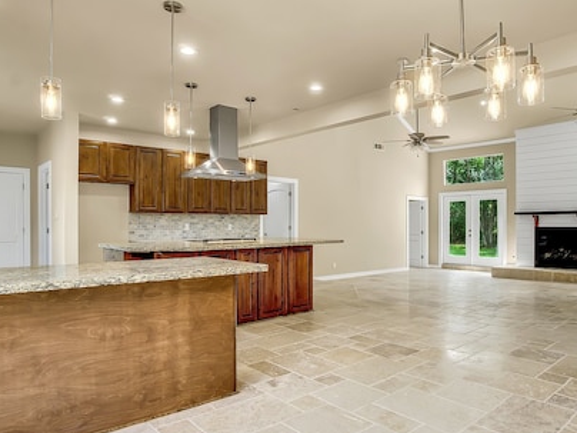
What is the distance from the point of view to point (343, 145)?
9109 millimetres

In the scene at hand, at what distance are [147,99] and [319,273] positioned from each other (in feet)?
14.9

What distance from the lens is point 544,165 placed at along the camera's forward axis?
832 cm

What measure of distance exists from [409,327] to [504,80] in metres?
3.02

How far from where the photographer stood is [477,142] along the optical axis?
32.0 ft

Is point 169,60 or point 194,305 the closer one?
point 194,305

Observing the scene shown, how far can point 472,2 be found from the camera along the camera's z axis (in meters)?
3.09

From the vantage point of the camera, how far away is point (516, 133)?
28.8ft

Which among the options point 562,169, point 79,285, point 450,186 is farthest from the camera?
point 450,186

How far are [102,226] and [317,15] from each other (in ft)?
16.8

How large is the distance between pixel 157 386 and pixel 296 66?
331 cm

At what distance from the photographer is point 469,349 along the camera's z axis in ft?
12.1

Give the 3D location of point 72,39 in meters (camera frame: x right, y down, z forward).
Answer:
(-1.85, -1.54, 3.96)

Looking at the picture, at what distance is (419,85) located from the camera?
2.31 m

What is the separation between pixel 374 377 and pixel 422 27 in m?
2.80

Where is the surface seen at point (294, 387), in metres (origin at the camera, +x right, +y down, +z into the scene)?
(0.05, 1.14, 2.95)

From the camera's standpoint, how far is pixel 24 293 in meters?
2.21

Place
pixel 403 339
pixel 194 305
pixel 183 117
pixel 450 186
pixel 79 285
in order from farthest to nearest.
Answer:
1. pixel 450 186
2. pixel 183 117
3. pixel 403 339
4. pixel 194 305
5. pixel 79 285

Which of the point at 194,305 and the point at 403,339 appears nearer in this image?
the point at 194,305

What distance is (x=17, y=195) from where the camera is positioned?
792 cm

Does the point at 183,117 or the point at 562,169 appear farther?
the point at 562,169

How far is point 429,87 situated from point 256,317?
11.1 ft

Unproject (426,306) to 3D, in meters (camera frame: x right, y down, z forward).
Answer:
(1.84, 1.19, 5.69)
